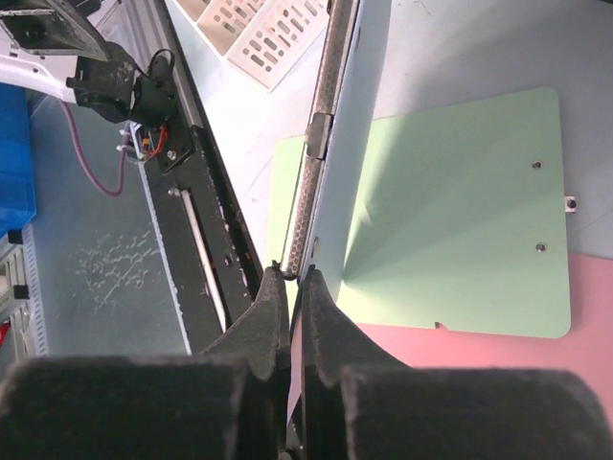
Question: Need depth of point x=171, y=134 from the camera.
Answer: 0.623 m

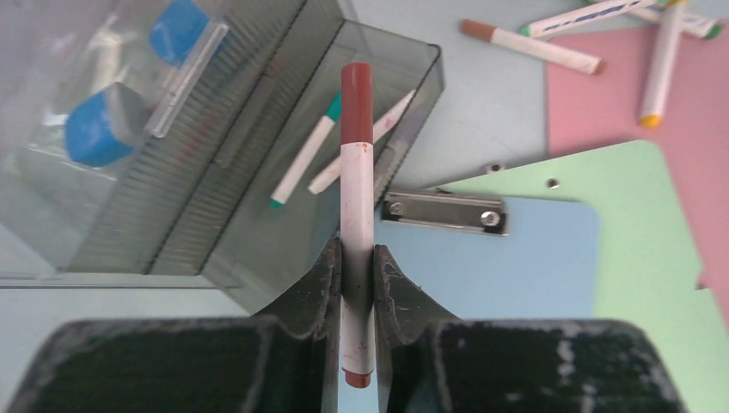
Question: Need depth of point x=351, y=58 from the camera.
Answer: 0.346 m

